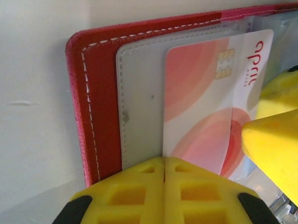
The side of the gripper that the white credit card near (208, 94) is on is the right.
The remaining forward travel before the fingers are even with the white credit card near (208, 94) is 0.010 m.
